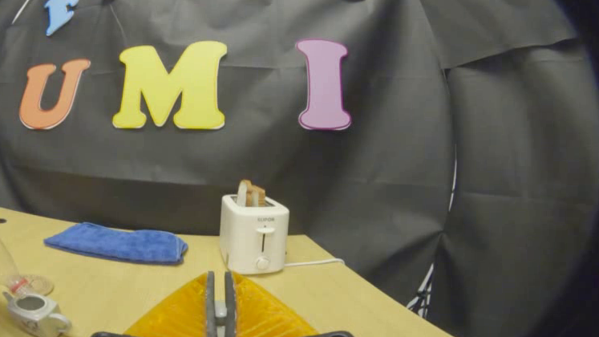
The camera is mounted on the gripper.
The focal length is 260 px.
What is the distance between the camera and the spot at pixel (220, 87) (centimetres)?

Around 68.1 centimetres.

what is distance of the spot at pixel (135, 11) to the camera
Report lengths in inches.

Roughly 24.6 inches from the viewpoint.

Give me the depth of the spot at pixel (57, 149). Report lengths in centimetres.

It's 55.7 centimetres away.

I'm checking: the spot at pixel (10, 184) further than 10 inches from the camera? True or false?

true

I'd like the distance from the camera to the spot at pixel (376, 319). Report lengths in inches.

Estimated at 13.5 inches.

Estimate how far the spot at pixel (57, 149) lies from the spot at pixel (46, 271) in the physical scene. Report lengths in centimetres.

Roughly 50.9 centimetres in a straight line.

